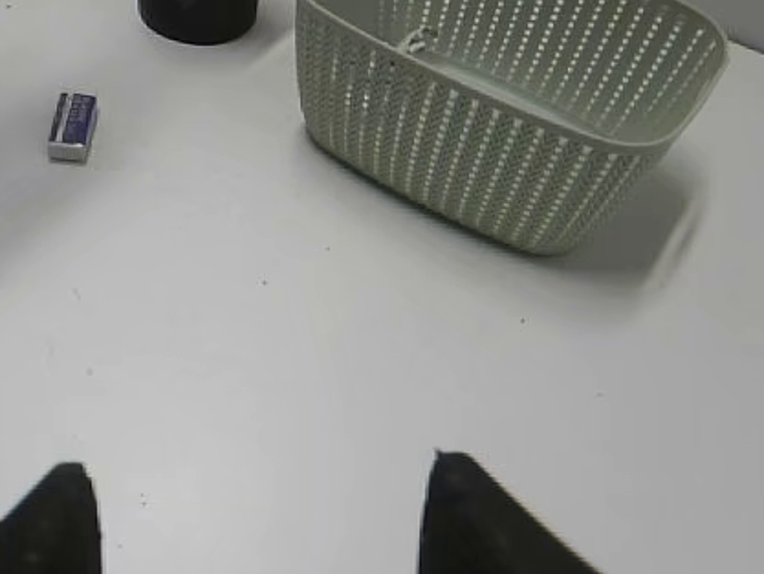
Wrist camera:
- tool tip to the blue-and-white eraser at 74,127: 40.1 cm
